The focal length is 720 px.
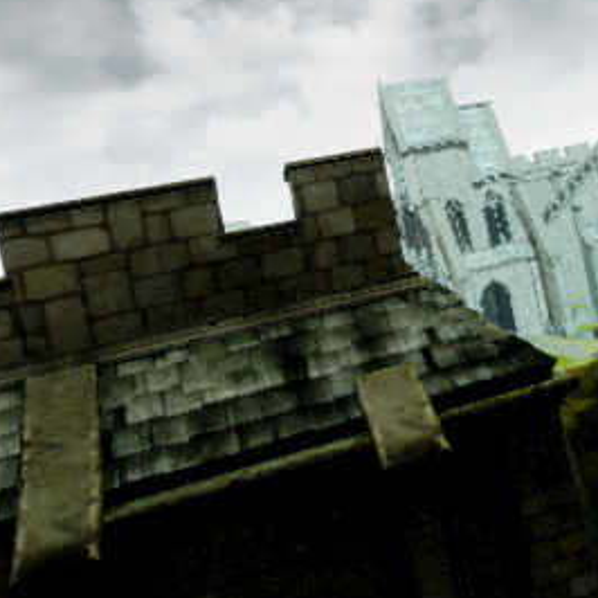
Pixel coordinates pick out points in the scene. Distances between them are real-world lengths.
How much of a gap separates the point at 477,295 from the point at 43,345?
45679 mm

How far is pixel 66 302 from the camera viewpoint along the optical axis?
10.1 m

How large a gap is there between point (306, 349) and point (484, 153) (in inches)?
1870

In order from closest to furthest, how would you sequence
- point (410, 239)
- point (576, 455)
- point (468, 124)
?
point (576, 455), point (468, 124), point (410, 239)

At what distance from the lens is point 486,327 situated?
9.75 m

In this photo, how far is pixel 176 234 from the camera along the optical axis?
33.4 ft

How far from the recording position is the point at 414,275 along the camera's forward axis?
409 inches

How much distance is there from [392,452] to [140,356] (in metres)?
3.51

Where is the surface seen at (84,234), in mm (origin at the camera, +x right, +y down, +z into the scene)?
(-2637, -898, 10096)

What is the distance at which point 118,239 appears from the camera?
10.1 metres

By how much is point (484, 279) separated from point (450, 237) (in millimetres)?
5182

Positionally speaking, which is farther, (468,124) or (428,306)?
(468,124)

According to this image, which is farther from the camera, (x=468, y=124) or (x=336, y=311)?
(x=468, y=124)

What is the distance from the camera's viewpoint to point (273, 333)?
394 inches

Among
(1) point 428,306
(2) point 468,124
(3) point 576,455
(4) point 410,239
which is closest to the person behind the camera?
(1) point 428,306

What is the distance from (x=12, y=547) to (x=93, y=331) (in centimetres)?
257

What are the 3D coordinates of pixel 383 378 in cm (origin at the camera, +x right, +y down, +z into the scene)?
(115, 99, 941)

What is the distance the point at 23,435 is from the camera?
946 cm

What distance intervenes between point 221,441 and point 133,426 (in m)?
1.09

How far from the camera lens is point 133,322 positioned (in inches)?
401

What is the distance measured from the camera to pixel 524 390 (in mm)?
9191

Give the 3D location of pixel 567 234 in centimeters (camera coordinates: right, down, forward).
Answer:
(2159, -512, 5453)
